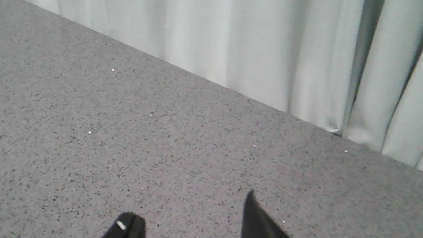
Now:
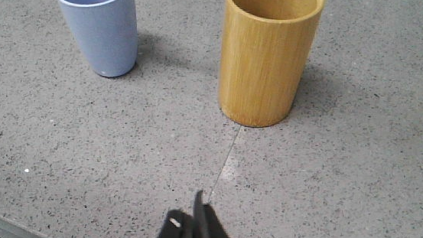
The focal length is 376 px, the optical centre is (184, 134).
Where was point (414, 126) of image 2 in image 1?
out of view
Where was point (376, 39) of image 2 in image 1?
out of view
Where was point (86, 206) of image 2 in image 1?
out of view
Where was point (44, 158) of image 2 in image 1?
out of view
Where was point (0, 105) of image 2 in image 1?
out of view
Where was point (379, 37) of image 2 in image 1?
out of view
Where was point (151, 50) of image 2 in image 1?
out of view
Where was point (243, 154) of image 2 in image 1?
out of view
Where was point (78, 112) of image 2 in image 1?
out of view
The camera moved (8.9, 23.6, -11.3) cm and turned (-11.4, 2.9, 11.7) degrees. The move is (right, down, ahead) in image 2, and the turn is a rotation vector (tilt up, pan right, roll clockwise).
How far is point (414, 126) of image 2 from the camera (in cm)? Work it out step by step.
In image 1: out of view, so can't triangulate
Depth by eye ≈ 39.2 cm
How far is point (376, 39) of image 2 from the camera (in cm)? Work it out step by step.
In image 1: out of view, so can't triangulate
Depth by eye ≈ 47.7 cm
